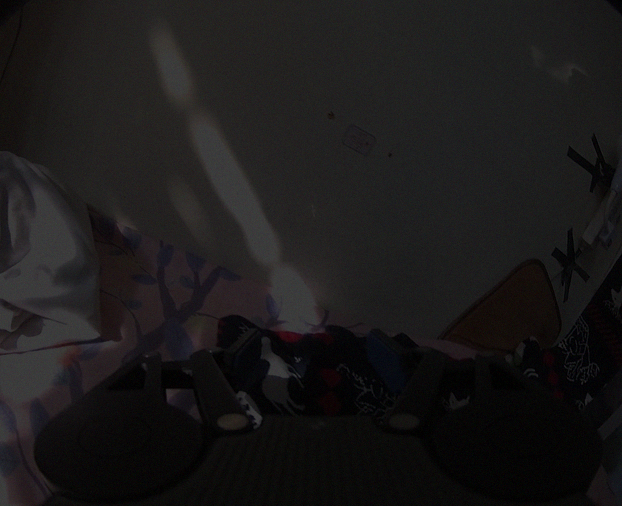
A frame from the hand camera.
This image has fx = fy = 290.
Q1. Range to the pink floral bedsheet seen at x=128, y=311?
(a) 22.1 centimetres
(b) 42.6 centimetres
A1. a

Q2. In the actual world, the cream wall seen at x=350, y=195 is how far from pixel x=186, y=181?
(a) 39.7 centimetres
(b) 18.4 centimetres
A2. b

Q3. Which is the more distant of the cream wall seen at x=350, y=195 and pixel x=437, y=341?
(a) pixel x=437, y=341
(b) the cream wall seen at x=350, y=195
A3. a

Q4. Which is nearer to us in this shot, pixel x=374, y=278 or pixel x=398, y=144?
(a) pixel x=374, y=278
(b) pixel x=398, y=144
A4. b

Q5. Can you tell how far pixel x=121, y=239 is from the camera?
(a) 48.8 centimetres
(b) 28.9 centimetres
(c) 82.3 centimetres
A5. b

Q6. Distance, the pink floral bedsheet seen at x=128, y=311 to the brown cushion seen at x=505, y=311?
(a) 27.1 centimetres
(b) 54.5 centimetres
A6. b

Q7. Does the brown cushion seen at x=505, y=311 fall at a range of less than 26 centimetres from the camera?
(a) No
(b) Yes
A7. a

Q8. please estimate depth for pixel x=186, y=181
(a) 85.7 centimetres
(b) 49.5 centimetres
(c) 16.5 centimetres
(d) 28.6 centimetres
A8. d

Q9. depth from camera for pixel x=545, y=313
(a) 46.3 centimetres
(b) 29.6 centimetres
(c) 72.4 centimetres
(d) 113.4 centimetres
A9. a

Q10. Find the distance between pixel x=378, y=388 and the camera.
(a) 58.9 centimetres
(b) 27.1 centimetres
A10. b

